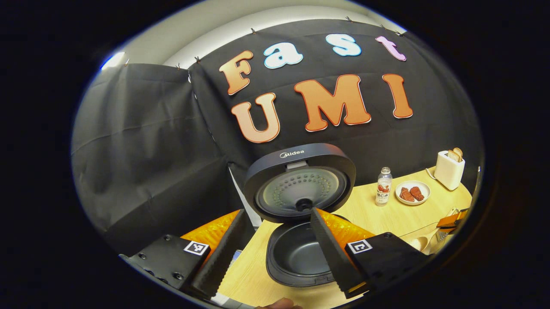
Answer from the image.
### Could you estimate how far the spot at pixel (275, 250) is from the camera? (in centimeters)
26.5 cm.

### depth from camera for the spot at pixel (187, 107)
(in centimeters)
81.7 cm.

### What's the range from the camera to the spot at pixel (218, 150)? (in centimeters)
101.2 cm.

